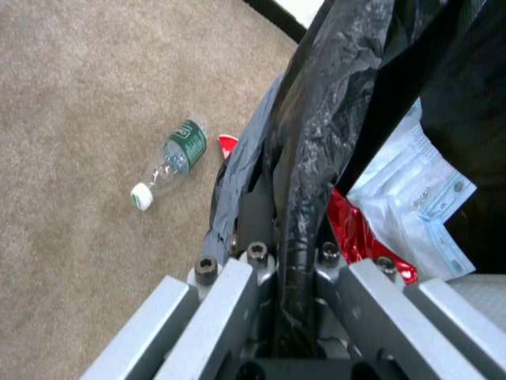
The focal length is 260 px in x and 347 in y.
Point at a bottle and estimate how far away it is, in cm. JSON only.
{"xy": [185, 145], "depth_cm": 45.6}
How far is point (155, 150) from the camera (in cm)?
49.0
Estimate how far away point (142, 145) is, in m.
0.480
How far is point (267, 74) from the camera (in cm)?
75.3
